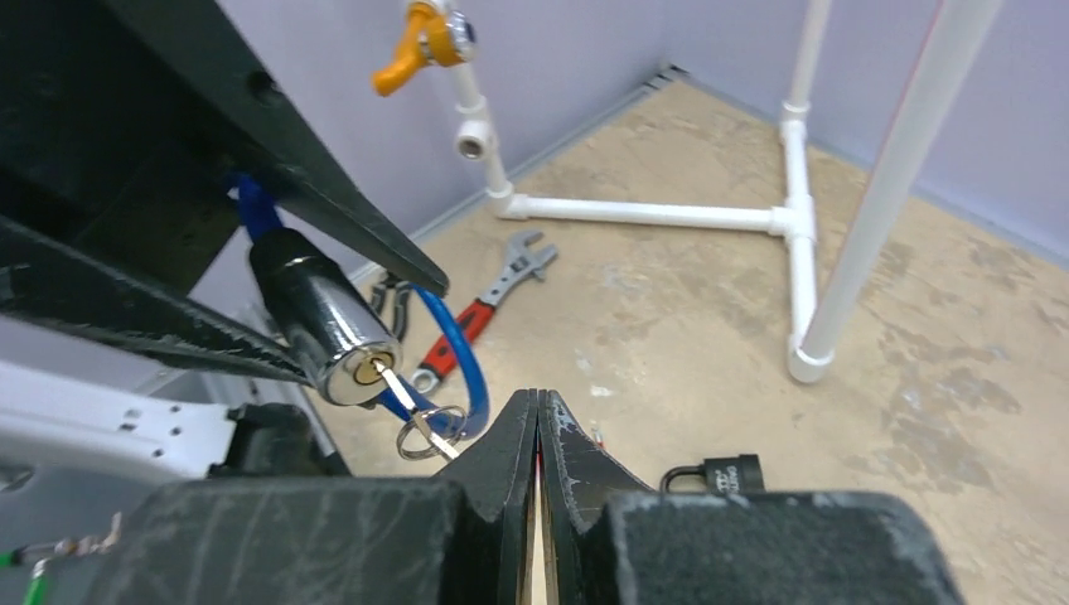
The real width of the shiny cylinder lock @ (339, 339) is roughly 0.023 m.
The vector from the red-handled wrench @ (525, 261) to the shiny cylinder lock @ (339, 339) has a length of 0.539 m.
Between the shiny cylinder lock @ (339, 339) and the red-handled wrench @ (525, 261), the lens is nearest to the shiny cylinder lock.
